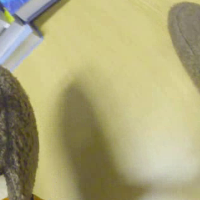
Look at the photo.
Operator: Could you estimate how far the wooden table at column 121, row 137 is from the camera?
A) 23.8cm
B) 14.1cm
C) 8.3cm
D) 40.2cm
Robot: A) 23.8cm
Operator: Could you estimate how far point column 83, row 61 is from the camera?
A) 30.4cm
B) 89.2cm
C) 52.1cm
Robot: A) 30.4cm
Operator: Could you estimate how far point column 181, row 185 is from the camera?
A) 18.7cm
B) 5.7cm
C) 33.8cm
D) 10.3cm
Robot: A) 18.7cm
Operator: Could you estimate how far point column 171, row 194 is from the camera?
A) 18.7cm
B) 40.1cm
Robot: A) 18.7cm
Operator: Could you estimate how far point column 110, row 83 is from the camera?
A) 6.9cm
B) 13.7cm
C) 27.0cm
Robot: C) 27.0cm
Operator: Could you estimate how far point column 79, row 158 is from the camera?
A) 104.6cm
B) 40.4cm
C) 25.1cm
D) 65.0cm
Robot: C) 25.1cm
